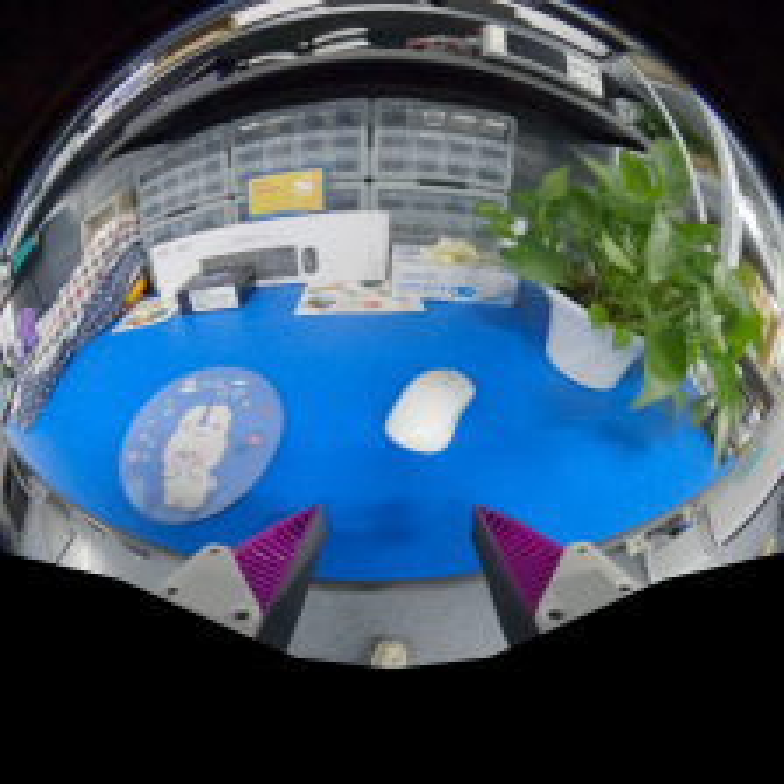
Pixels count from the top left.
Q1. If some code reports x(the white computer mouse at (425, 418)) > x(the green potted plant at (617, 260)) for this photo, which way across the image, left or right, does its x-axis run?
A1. Left

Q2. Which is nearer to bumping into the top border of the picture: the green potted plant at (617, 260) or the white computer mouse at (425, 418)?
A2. The green potted plant

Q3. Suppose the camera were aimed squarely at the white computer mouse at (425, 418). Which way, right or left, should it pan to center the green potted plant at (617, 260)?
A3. Right

